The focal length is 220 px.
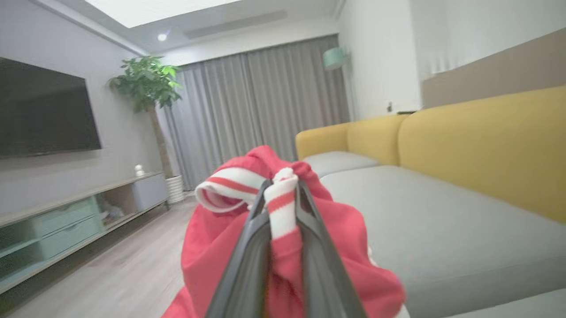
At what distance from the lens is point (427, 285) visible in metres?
0.436

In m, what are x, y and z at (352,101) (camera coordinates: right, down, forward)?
(1.037, -1.012, 3.242)

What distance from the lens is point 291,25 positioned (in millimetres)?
3313

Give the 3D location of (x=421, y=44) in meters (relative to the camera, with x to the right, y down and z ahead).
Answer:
(1.011, -0.906, 1.538)

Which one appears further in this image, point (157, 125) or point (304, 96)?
point (304, 96)

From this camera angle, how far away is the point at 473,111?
852mm

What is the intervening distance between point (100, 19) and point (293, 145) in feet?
9.590

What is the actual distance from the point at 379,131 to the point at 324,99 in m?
1.991

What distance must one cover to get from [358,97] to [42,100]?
327.2cm

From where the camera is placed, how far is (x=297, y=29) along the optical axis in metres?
3.318

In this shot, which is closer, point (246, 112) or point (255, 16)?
point (255, 16)

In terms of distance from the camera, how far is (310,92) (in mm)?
3500

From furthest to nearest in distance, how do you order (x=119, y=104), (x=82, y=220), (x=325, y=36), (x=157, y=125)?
(x=325, y=36), (x=157, y=125), (x=119, y=104), (x=82, y=220)

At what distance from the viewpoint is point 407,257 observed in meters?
0.498

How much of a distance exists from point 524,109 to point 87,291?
86.37 inches

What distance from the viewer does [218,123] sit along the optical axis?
3579mm

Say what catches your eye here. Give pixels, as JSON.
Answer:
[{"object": "garment", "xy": [212, 238]}]

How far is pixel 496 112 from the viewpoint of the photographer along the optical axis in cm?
73.9
